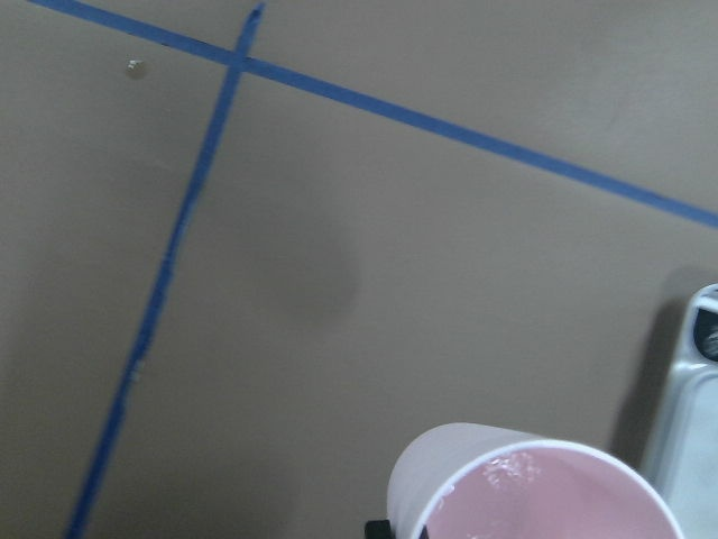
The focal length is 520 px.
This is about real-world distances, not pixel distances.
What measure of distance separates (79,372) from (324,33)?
0.271 metres

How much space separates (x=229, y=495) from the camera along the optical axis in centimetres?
33.7

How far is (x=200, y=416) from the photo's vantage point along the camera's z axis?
33.6 centimetres

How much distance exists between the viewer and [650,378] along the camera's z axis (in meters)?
0.358

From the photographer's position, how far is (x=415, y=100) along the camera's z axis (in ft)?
1.143

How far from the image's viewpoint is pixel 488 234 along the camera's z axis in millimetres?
351

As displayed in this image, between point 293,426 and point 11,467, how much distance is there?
7.03 inches

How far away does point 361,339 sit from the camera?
13.56 inches

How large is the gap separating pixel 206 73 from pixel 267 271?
0.440ft

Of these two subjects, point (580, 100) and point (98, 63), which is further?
point (580, 100)

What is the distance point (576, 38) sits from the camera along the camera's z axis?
0.356 meters

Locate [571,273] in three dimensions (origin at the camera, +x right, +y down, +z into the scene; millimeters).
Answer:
(144, 1, 355)

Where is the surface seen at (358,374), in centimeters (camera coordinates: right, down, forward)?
(-0.1, 6.7, 34.4)

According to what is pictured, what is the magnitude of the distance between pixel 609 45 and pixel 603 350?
21.0cm

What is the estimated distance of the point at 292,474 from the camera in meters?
0.340
